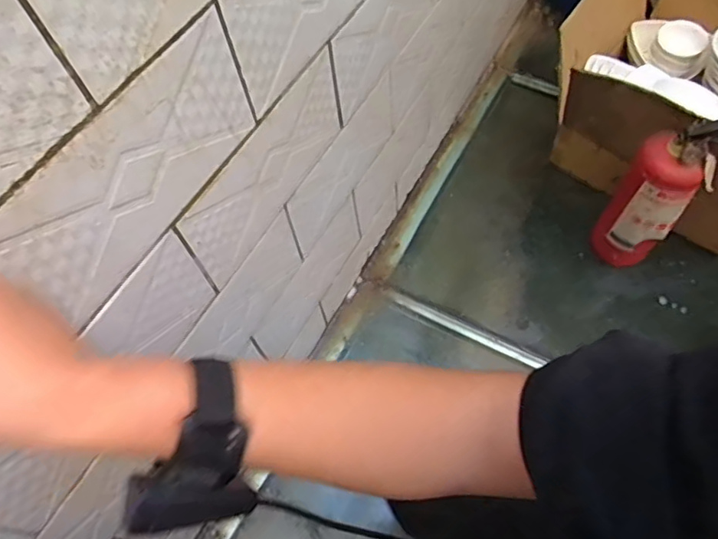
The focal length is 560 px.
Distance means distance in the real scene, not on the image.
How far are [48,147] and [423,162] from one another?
2.892 feet

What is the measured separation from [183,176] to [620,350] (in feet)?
1.307

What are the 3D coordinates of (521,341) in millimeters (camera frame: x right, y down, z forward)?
(306, 136, 1038)

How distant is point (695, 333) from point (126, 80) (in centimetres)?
104.7

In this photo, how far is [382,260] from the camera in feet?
3.704

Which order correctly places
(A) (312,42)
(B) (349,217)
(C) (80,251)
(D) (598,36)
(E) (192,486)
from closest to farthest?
1. (E) (192,486)
2. (C) (80,251)
3. (A) (312,42)
4. (B) (349,217)
5. (D) (598,36)

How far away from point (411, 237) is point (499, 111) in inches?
16.30

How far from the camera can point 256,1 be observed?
1.701 ft

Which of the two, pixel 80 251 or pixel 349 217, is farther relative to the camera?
pixel 349 217

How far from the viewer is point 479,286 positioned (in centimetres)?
109.2

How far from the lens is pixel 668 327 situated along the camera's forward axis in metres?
1.039

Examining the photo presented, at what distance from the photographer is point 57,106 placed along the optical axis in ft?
1.281

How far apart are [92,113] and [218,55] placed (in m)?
0.135

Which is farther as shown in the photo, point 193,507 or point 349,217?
point 349,217

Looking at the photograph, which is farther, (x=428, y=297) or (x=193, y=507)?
(x=428, y=297)

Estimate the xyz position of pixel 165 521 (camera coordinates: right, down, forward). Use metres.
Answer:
(-0.109, 0.143, 0.328)

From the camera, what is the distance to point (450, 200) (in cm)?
120.9

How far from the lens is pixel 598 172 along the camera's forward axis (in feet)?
3.669

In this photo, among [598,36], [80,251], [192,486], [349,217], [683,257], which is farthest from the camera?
[598,36]

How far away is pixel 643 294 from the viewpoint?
3.469 ft

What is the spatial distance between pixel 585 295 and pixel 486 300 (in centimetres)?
19.2

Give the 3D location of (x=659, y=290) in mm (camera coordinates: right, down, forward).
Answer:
(585, 40, 1054)

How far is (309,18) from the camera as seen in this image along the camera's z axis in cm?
60.4
